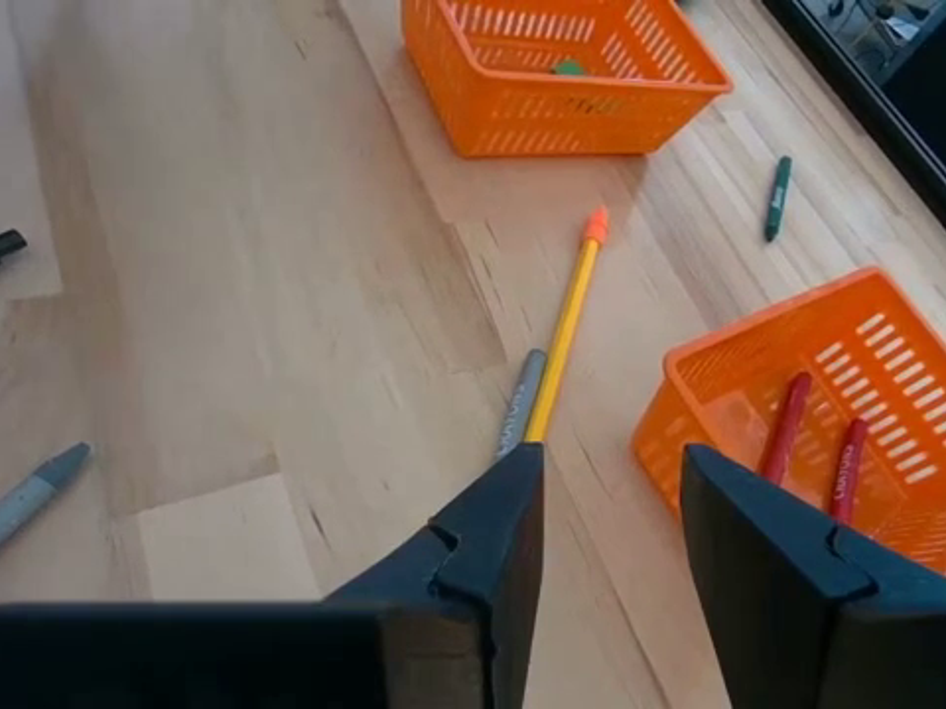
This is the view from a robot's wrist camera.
If the gripper travels 10 centimeters the way it's pointing, do its fingertips pass the point level with the long yellow pencil at (596, 227)? Reply YES or NO.

NO.

When the long yellow pencil at (596, 227) is moved over to the grey crayon at (22, 503), does it end up farther from the camera or closer to it?

Closer.

Someone wants to drag the long yellow pencil at (596, 227) to the grey crayon at (22, 503). Do they drag it right or left in the picture?

Left.

